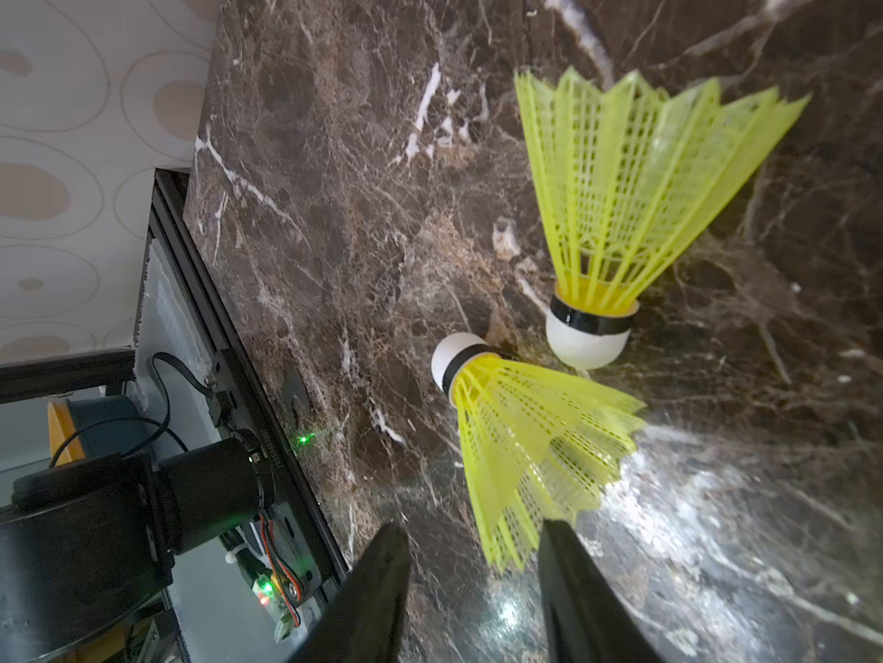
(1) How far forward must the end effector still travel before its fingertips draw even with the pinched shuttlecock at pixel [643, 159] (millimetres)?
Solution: 20mm.
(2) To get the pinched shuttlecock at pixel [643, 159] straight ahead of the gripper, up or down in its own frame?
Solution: Up.
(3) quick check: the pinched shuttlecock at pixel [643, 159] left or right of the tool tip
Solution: Right.
